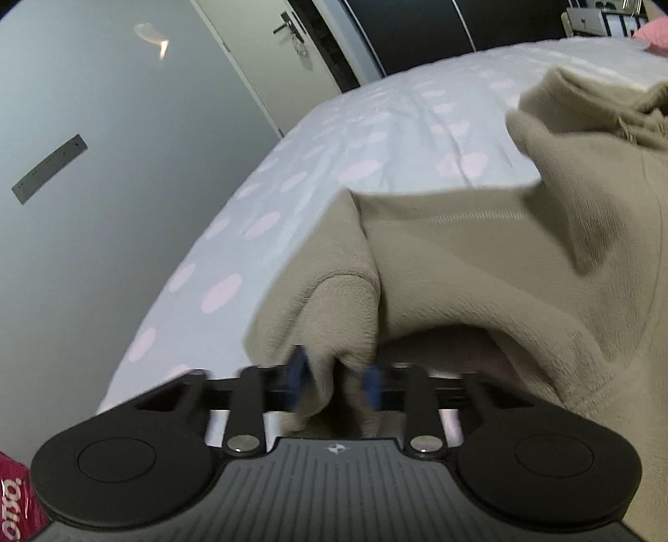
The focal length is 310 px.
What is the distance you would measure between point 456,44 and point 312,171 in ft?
6.01

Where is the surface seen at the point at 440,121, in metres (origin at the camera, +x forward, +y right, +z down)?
(0.507, 0.191, -0.297)

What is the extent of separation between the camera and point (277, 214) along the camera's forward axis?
1.688 ft

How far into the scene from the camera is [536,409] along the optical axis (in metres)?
0.07

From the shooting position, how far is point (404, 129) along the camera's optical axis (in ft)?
1.79

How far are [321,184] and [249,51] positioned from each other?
1.94 meters

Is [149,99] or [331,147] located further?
[149,99]

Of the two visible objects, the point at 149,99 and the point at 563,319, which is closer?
the point at 563,319

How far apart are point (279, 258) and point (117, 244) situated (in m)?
1.14

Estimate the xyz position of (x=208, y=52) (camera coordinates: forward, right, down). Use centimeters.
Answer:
(160.3, -90.1, -158.4)

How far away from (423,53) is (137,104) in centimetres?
178.8

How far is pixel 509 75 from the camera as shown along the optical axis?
576 mm

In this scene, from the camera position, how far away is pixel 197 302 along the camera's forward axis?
0.43 m

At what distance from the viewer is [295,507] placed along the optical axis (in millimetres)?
43

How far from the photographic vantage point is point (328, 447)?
0.199ft

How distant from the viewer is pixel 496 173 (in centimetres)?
32.3

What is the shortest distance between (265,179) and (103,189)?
0.93 metres

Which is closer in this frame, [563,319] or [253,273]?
[563,319]

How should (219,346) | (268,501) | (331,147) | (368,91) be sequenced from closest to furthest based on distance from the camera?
(268,501) → (219,346) → (331,147) → (368,91)

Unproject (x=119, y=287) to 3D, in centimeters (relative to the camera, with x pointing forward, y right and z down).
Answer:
(109.8, -93.6, 3.1)

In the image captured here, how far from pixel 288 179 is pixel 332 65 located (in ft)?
5.27

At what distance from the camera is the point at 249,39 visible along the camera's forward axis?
160.1 cm

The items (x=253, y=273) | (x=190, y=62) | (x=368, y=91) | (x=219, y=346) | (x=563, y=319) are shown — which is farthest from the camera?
(x=190, y=62)
